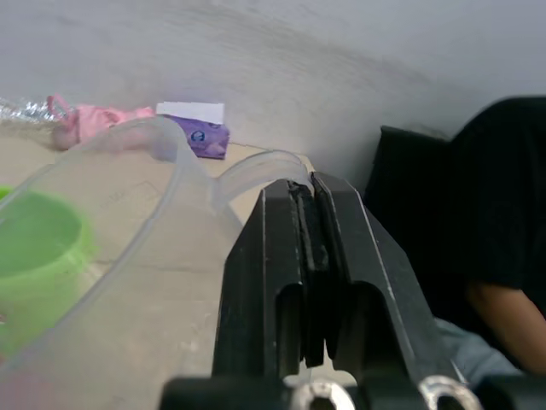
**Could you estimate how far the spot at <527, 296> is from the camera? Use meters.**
0.632m

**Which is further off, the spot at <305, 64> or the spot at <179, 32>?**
The spot at <305, 64>

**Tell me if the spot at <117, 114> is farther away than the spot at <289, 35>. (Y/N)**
N

